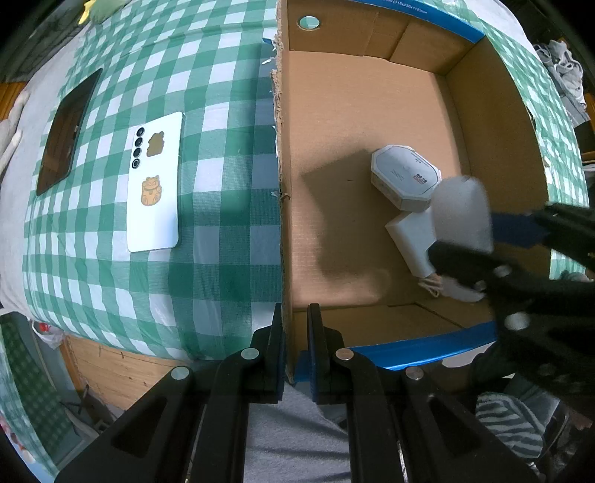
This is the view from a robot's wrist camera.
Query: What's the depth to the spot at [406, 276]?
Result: Around 21.0 cm
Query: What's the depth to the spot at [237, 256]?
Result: Around 20.9 cm
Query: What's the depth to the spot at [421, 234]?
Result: Around 17.9 cm
